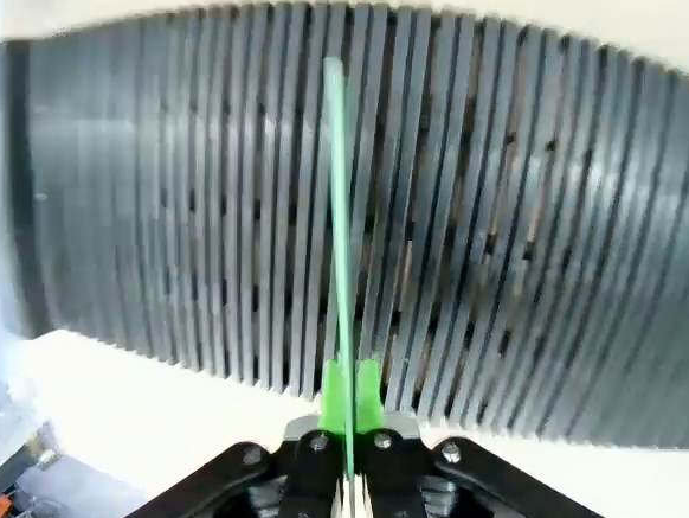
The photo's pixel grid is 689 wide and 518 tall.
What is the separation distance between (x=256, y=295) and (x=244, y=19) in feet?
0.389

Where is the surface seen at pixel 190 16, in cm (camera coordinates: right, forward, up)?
(-6.6, 15.4, 10.3)

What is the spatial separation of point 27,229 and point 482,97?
0.778ft

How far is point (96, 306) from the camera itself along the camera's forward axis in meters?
0.209

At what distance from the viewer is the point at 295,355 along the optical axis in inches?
7.59

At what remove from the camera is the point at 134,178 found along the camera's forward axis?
180 mm

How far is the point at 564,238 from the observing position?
151 millimetres

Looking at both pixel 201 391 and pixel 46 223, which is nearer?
pixel 46 223

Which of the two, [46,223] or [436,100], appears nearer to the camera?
[436,100]

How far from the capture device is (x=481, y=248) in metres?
0.160

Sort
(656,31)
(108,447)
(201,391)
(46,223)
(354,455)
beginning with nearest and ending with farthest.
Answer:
1. (354,455)
2. (656,31)
3. (46,223)
4. (201,391)
5. (108,447)

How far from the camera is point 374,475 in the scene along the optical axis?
0.088 m

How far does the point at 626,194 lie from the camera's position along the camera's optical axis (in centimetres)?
14.0

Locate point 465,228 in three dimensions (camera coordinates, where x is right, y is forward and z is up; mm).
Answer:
(46, 159, 12)

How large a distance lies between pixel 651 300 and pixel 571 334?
4.0 cm

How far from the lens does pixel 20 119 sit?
17.5cm

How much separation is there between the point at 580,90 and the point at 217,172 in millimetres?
147

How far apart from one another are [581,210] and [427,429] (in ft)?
0.402

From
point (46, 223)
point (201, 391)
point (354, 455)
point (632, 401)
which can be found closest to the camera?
point (354, 455)

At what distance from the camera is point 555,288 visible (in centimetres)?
15.8

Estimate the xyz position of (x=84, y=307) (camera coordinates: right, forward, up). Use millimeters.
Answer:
(-148, 212, -27)

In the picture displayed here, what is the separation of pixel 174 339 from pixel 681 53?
0.924 ft
